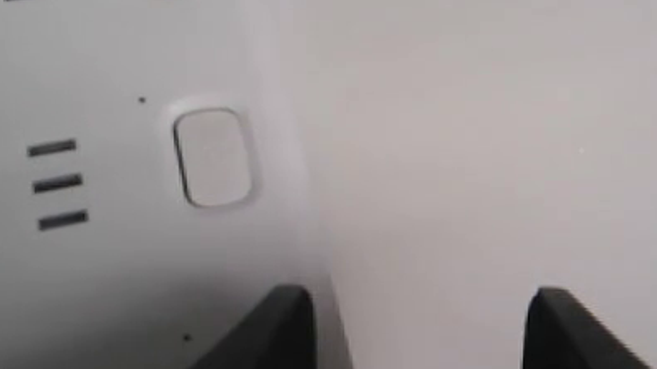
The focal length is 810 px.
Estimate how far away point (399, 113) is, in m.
0.187
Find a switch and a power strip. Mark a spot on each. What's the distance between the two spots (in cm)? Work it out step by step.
Switch: at (211, 156), depth: about 14.5 cm
Power strip: at (30, 295), depth: about 13.2 cm
Difference in the image plane: about 3.4 cm
Depth difference = 14.5 - 13.2 = 1.3 cm
Total distance = sqrt(difference in the image plane^2 + depth difference^2) = sqrt(3.4^2 + 1.3^2) = 3.6 cm
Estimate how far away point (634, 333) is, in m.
0.182
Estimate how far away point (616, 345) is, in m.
0.101
